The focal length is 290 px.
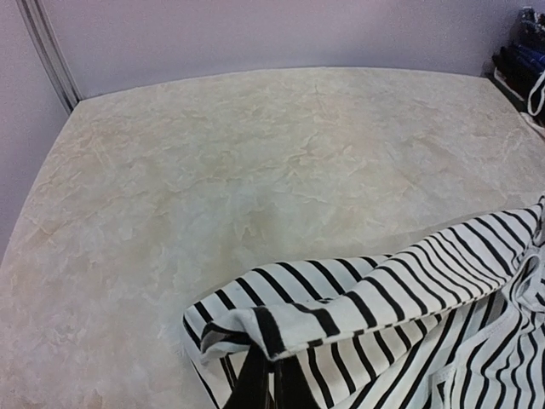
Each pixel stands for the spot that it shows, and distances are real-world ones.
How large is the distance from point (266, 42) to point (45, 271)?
456 mm

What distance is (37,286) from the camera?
0.230m

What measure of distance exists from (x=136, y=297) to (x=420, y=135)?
0.380 meters

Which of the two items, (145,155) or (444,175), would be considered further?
(145,155)

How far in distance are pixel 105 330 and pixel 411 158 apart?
37.0 cm

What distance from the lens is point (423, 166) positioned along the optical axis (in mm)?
310

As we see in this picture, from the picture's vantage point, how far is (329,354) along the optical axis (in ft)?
0.621

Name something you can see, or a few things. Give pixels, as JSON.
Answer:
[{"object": "striped cloth", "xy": [366, 315]}]

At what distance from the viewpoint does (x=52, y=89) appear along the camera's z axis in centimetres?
40.9

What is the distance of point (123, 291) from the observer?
0.232 meters

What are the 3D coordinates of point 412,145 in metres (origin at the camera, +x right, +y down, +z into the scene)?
(0.179, -0.069, 0.331)

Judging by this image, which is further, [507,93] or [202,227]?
[507,93]

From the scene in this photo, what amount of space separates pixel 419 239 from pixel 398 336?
99 millimetres

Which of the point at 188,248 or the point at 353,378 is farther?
the point at 188,248

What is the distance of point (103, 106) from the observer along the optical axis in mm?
423

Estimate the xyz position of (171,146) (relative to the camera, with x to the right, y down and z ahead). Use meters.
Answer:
(-0.124, -0.068, 0.346)

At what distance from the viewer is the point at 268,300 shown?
8.55 inches

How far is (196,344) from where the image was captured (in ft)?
0.665
